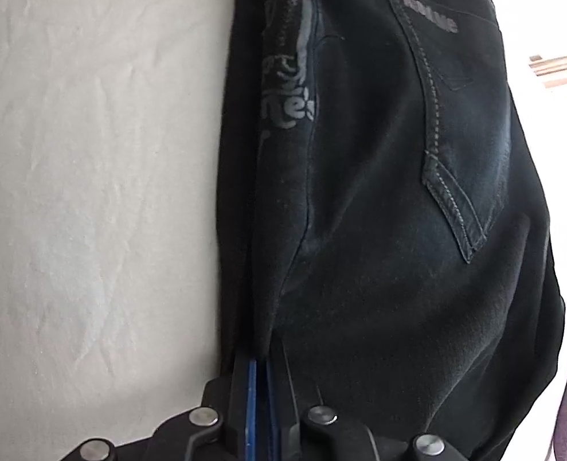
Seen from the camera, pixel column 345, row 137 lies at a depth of 6.0 inches.
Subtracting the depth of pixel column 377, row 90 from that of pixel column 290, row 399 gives -3.0 inches.
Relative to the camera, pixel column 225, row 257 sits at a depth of 5.0 inches.
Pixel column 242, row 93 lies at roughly 5.2 inches from the camera.
